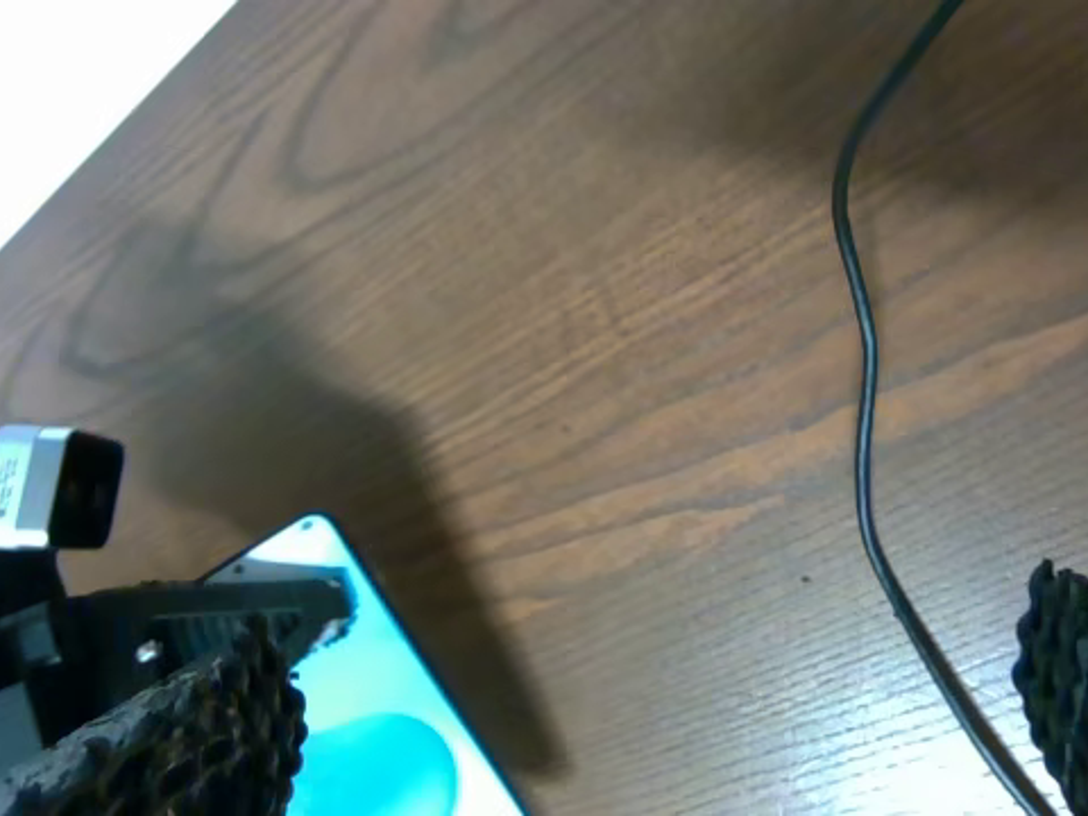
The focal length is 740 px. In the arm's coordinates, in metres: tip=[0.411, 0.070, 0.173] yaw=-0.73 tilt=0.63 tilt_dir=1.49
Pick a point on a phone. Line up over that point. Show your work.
Phone: pixel (395, 760)
Going straight down, the gripper lands at: (842, 531)
Offset right in the image ~ -0.151 m
Offset up in the image ~ -0.084 m
Image right, in the arm's axes = (cos(yaw), sin(yaw)) = (cos(-0.73), sin(-0.73)) = (0.745, -0.667)
Image up, in the arm's axes = (-sin(yaw), cos(yaw)) = (0.667, 0.745)
Move = offset right * image right + offset up * image up = -0.151 * (0.745, -0.667) + (-0.084) * (0.667, 0.745) = (-0.169, 0.038) m
New position = tip + move = (0.411, 0.070) + (-0.169, 0.038) = (0.242, 0.108) m
Distance to move = sqrt((-0.169)**2 + 0.038**2) = 0.173 m
Already lined up (within 0.02 m)? 0.173 >= 0.02, so no
